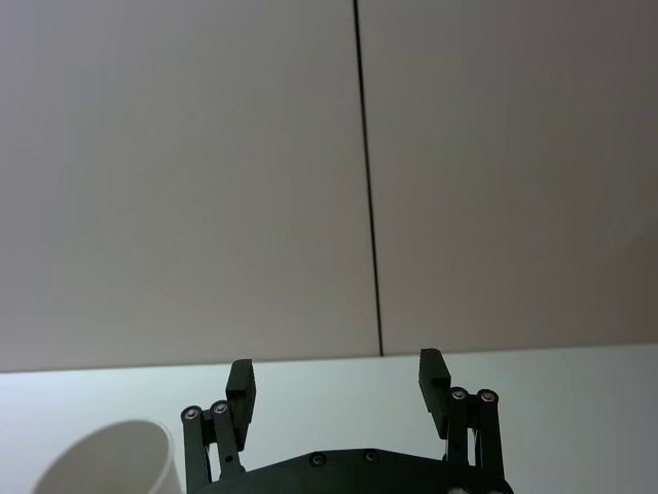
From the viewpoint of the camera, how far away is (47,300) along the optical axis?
1.727 feet

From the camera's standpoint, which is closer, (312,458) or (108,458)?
(312,458)

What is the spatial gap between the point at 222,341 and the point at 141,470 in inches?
8.31

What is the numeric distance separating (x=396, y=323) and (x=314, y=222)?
0.505 ft

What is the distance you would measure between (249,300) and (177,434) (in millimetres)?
187

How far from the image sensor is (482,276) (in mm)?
433

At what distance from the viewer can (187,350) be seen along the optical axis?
1.745 ft

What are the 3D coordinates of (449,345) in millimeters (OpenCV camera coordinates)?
(145, 115, 476)

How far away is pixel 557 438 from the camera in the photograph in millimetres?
421

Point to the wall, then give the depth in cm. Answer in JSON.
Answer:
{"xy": [186, 154], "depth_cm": 42.1}

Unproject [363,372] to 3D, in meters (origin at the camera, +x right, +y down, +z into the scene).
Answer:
(0.046, 0.155, 0.505)

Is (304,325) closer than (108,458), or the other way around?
(108,458)

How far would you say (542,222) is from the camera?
1.315ft

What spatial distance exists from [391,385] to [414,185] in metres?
0.25

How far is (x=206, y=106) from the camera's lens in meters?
0.40

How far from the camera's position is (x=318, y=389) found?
504mm

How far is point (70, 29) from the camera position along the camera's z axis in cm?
38.3

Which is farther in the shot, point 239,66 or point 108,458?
point 239,66
